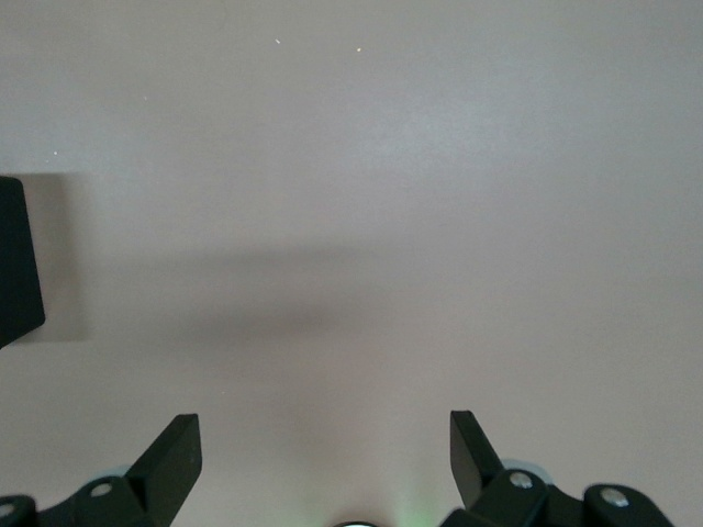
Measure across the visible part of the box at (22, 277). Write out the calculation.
Physical size ≈ 21.9 cm
Opposite edges: (22, 183), (22, 336)
Size in the image = 336 − 183 = 153 px
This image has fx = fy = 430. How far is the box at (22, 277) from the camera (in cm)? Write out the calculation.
Depth = focal length × physical size ÷ size in the image = 430 × 21.9 ÷ 153 = 61.5 cm
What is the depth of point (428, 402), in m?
0.655
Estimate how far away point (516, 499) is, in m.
0.098
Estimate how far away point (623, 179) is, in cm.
57.9
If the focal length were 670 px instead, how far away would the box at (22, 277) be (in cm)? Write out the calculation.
Depth = focal length × physical size ÷ size in the image = 670 × 21.9 ÷ 153 = 95.9 cm
